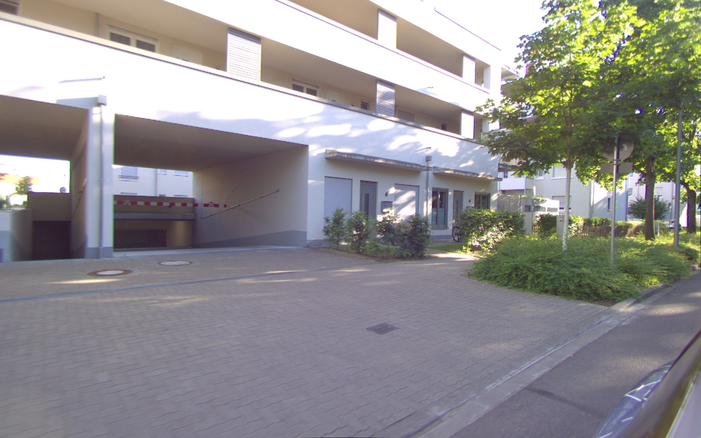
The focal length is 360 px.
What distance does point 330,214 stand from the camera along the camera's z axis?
13.8 metres

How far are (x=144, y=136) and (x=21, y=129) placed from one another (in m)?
3.66

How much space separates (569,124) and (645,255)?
3962 millimetres

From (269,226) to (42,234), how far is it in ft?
64.2

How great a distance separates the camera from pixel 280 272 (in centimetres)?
793

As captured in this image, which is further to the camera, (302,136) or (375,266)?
(302,136)

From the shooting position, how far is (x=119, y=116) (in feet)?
32.6

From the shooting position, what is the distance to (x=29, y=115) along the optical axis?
1002 centimetres

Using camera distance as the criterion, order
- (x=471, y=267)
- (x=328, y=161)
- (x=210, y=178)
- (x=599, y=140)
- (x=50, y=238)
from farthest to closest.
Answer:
1. (x=50, y=238)
2. (x=210, y=178)
3. (x=328, y=161)
4. (x=471, y=267)
5. (x=599, y=140)

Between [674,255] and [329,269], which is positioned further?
[674,255]

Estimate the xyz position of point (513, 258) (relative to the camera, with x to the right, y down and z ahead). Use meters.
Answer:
(3.55, 0.90, 7.66)

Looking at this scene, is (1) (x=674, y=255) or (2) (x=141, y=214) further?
(2) (x=141, y=214)

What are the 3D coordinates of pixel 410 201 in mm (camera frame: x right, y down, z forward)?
(2982, -597, 16712)

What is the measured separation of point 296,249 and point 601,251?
8445mm

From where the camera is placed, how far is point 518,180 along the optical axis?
35465 mm

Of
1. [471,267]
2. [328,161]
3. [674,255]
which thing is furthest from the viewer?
[328,161]

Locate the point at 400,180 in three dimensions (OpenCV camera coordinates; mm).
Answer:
(2430, -1457, 16174)

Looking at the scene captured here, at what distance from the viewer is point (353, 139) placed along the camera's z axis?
14.4m

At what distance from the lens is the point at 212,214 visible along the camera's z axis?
68.6 ft

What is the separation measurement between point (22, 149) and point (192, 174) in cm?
883

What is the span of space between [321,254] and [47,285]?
21.3ft

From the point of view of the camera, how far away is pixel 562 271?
7.11 meters

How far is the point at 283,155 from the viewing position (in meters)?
14.6
